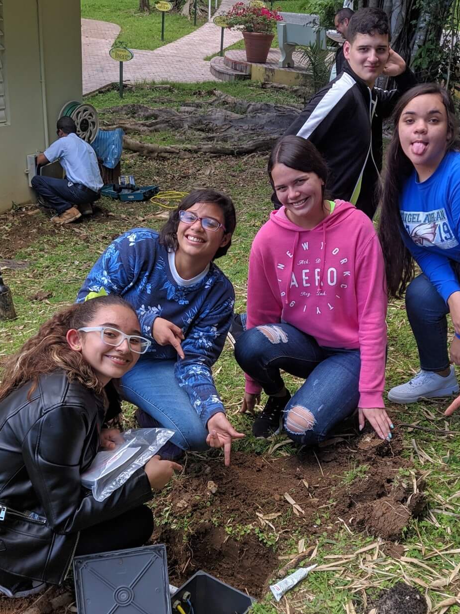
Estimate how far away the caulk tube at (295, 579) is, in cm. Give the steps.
Edges: (275, 599), (316, 564)
Actual span ~ 20.8 cm
Span in pixels = sqrt((316 - 275)**2 + (599 - 564)**2) = 54 px
Focal length ~ 680 px
Distance from the camera = focal length * actual span / span in pixels = 680 * 20.8 / 54 = 261.9 cm
